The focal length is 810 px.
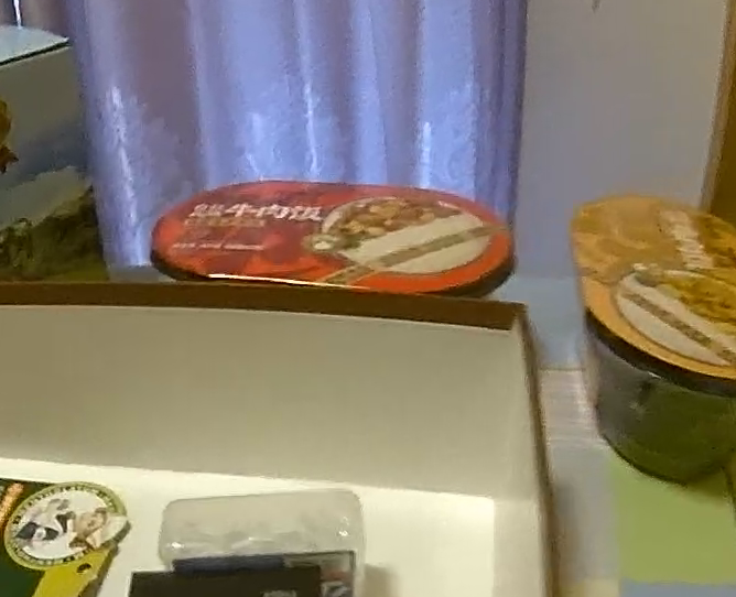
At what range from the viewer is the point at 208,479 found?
42.5 centimetres

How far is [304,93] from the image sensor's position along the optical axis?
1371 mm

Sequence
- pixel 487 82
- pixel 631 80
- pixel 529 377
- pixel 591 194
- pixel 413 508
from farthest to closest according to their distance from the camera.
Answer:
pixel 487 82 → pixel 591 194 → pixel 631 80 → pixel 413 508 → pixel 529 377

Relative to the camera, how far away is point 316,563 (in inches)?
12.64

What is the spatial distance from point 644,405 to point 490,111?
3.300ft

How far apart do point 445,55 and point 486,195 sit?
0.250m

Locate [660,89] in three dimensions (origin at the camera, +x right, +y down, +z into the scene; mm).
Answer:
(256, -191, 677)

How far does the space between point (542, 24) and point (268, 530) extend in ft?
3.358

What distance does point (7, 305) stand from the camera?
0.383m

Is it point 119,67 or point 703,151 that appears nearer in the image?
point 703,151

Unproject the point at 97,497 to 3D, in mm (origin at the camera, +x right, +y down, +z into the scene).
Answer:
(-142, 103, 409)

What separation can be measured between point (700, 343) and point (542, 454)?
157mm

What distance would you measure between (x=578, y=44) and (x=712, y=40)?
0.421m

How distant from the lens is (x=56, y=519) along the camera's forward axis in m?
0.395

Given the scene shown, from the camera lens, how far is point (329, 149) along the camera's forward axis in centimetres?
142.2

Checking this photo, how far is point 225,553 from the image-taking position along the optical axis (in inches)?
12.42

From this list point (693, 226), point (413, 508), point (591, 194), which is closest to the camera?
point (413, 508)

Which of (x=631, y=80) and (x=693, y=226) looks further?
(x=631, y=80)

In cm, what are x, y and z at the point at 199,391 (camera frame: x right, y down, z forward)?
(-8.3, 4.5, 40.1)

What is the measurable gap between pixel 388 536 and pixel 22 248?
0.998 feet

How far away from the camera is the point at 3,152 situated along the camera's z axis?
1.560ft

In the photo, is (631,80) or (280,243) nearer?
(280,243)

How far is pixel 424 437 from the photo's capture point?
1.313 ft
